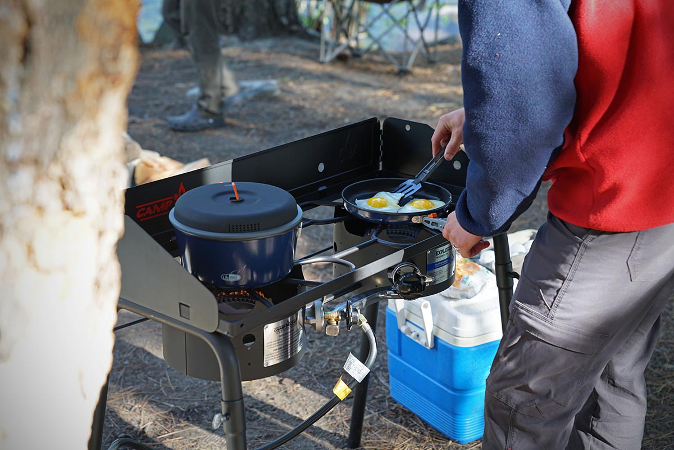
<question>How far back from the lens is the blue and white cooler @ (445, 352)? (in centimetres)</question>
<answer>268 centimetres</answer>
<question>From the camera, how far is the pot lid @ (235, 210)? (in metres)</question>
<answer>1.98 metres</answer>
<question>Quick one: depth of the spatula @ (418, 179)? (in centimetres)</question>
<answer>238 centimetres</answer>
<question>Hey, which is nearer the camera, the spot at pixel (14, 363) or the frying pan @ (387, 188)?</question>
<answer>the spot at pixel (14, 363)</answer>
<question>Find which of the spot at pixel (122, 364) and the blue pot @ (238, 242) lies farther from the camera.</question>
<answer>the spot at pixel (122, 364)</answer>
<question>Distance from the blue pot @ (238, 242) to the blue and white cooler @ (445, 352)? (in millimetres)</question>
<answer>922 millimetres</answer>
